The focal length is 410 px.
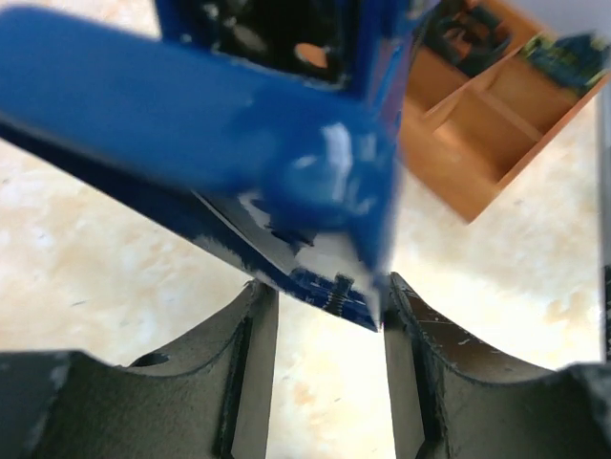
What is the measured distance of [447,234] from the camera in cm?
34.1

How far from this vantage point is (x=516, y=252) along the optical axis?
343 mm

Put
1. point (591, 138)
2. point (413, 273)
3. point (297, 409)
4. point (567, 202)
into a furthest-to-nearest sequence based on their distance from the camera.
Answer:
point (591, 138) > point (567, 202) > point (413, 273) > point (297, 409)

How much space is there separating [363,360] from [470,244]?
0.14m

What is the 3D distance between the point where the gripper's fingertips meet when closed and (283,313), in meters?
0.14

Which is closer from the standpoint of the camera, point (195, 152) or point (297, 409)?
point (195, 152)

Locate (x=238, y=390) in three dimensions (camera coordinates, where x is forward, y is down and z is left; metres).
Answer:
(0.075, 0.029, 0.012)

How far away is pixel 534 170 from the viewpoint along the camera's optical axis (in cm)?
40.0

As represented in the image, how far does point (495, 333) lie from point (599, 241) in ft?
0.53

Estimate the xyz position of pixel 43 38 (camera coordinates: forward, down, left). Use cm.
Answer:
(6.3, -2.8, 3.9)

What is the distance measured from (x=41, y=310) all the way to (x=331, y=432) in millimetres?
193

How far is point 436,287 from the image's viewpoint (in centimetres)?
31.4

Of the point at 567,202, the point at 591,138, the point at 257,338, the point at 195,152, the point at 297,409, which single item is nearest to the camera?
the point at 195,152

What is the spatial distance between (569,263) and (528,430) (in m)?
0.37

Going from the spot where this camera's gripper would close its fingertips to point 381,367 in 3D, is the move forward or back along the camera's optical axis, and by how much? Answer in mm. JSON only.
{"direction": "forward", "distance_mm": 126}

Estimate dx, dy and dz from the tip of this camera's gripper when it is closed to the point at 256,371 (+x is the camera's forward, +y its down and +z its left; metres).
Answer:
(-0.055, 0.013, 0.021)

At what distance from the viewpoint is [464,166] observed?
31.8cm

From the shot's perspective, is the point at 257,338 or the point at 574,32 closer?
the point at 257,338

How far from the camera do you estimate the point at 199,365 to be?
0.231ft

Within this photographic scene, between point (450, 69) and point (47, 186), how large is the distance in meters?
0.35

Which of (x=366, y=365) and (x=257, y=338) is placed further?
(x=366, y=365)

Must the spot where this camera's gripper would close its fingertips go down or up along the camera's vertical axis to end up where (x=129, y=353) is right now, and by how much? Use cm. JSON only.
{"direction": "down", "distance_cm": 5.6}

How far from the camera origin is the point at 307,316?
28.5 cm

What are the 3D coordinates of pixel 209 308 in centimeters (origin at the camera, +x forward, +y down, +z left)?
(27.8, 5.2, 6.3)

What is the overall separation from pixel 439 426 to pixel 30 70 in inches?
3.32

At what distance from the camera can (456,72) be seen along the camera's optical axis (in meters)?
0.38

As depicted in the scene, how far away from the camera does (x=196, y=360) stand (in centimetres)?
7.4
